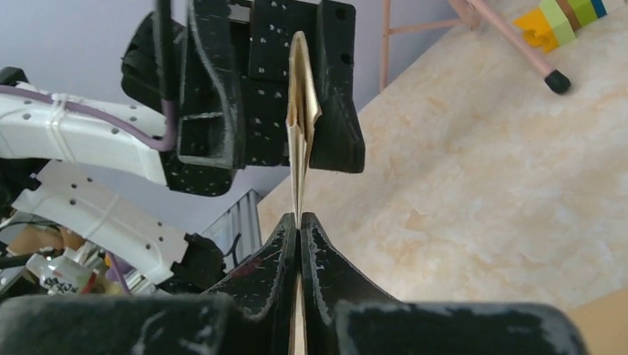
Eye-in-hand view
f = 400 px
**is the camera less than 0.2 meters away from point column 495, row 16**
no

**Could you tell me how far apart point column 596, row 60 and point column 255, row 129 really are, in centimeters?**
about 43.5 centimeters

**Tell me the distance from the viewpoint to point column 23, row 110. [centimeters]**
about 35.5 centimeters

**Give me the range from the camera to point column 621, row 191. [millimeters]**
about 344 millimeters

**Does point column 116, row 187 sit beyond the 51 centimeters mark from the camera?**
yes

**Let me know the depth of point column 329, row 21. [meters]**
about 0.221 meters

